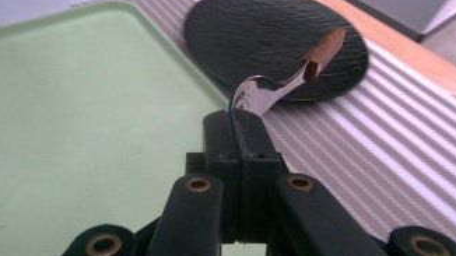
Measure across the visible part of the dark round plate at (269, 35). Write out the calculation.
Real size ≈ 20.2 cm
Opposite edges: (183, 24), (367, 62)
Size in pixels = √((367 − 183)² + (62 − 24)²) = 188 px
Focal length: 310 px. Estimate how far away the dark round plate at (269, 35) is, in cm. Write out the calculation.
Distance = focal length × real size ÷ size in pixels = 310 × 20.2 ÷ 188 = 33.3 cm
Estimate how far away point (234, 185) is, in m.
0.083
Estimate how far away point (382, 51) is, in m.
0.382
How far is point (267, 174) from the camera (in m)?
0.081
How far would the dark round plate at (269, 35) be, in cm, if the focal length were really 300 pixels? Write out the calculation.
Distance = focal length × real size ÷ size in pixels = 300 × 20.2 ÷ 188 = 32.2 cm
